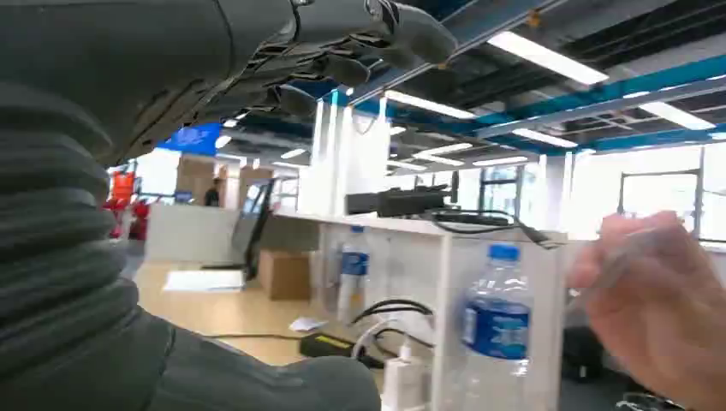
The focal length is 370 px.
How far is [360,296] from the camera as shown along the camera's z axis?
2.665 ft

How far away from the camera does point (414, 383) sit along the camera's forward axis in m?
0.389

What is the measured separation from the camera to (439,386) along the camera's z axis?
39.1 centimetres

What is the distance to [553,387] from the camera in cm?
46.9

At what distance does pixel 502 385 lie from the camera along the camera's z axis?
1.216ft

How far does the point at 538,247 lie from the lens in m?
0.437

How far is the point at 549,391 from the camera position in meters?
0.465
